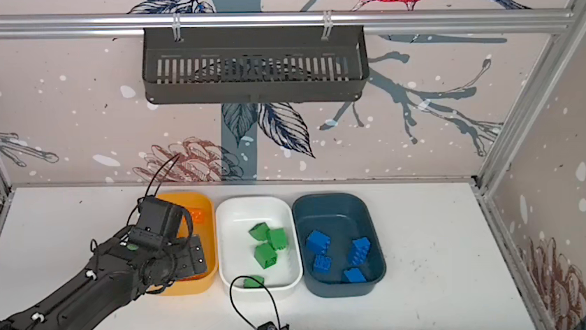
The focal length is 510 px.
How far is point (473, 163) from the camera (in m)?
1.227
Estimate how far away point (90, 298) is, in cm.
57.0
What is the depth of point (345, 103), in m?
1.124
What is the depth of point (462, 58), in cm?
103.4
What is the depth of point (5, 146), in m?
1.191
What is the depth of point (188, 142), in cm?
119.4
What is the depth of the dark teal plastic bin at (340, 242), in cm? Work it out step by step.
Endpoints: (299, 250), (380, 235)
Real span ≈ 17.0 cm
Span in the image = sqrt((380 - 299)^2 + (250 - 235)^2) = 82 px
Distance = focal length * real span / span in the image = 510 * 17.0 / 82 = 105.7 cm
